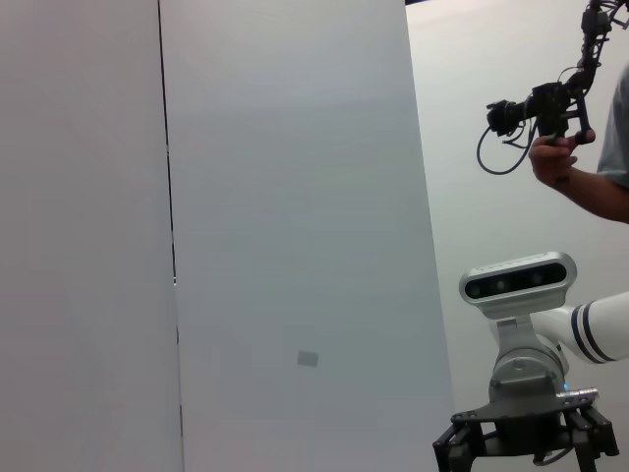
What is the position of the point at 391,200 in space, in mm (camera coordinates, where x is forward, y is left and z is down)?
(866, -121, -56)

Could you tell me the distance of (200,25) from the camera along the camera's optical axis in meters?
0.918

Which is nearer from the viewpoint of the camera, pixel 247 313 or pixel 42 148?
pixel 42 148

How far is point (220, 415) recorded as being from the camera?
838 mm

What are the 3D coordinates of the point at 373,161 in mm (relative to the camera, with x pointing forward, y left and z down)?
(877, -97, -113)

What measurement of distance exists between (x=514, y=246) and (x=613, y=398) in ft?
1.968

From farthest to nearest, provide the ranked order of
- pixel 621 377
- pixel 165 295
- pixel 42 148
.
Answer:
pixel 621 377, pixel 165 295, pixel 42 148

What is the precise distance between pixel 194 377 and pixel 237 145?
0.343 metres

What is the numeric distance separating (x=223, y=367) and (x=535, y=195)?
1.648m

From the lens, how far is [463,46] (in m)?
2.340

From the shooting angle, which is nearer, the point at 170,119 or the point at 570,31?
the point at 170,119

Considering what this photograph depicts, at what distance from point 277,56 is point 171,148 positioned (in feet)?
0.697

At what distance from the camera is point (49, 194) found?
0.639 meters

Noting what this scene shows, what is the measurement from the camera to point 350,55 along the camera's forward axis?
0.901m

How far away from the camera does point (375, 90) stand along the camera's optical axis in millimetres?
892

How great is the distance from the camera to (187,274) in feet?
2.846

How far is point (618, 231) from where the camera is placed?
6.928 ft

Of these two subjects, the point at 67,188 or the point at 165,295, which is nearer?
the point at 67,188

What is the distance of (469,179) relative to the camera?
86.47 inches

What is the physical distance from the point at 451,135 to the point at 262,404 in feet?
5.409

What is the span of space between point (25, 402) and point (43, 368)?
4.0 cm

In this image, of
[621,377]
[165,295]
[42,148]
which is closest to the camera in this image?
[42,148]

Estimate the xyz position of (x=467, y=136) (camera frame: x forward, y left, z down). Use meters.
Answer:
(2.234, -0.592, -0.381)
